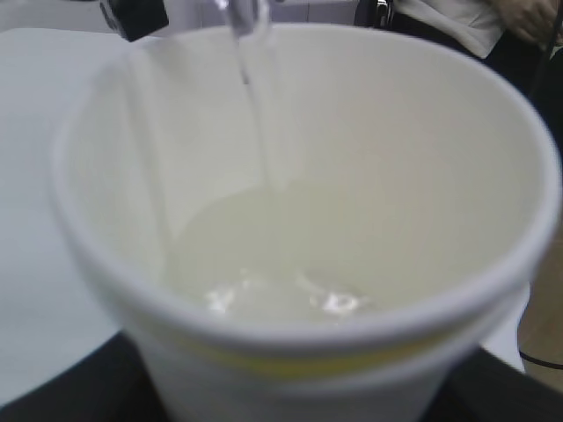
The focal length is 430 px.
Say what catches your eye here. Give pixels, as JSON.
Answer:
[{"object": "thin stream", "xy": [258, 115]}, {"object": "cup", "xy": [369, 158]}]

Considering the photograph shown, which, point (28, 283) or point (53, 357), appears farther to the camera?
point (28, 283)

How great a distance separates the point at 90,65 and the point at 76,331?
1.270 ft

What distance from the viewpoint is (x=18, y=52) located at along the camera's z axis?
552 millimetres

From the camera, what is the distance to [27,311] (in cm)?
25.1

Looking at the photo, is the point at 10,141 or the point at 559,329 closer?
the point at 10,141

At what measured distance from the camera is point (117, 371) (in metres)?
0.075

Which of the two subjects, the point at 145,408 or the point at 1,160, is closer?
the point at 145,408

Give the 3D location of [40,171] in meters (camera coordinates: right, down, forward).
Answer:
(-0.197, -0.020, 0.357)

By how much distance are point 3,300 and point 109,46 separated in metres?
0.423

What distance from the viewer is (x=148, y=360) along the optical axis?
0.259 ft

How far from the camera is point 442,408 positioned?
6.9cm

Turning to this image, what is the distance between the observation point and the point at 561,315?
3.398ft

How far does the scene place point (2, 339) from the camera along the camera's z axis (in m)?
0.237

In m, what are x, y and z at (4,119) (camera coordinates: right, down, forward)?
(-0.266, -0.075, 0.420)

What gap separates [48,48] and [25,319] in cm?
44.0

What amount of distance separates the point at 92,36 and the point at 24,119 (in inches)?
9.29

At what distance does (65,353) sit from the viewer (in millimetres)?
232
